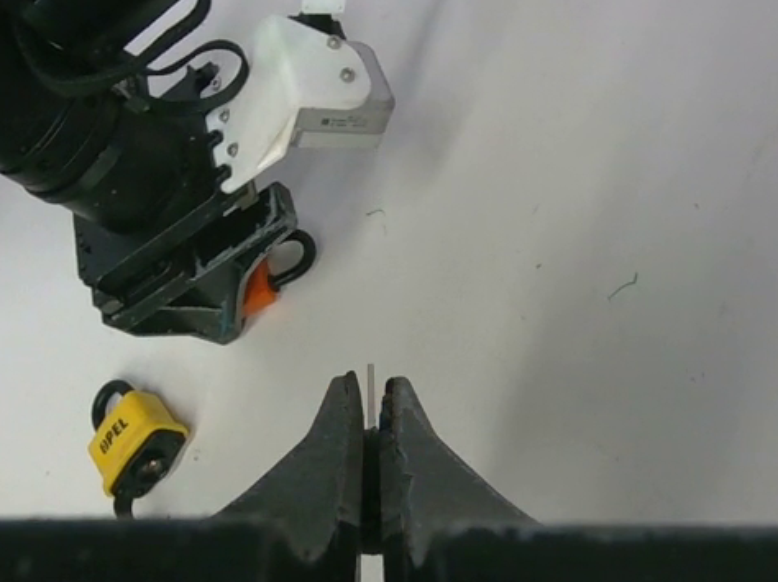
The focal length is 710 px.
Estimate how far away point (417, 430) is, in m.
0.110
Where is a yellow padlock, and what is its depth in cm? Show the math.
Position in the image: (133, 441)
Edge pixels: (98, 469), (163, 402)
Apparent size = sqrt((163 - 98)**2 + (469 - 402)**2) = 93 px
True size ~ 4.7 cm
Depth = focal length * true size / apparent size = 710 * 4.7 / 93 = 35.9 cm
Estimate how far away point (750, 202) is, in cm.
31.0
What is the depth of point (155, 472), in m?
0.372
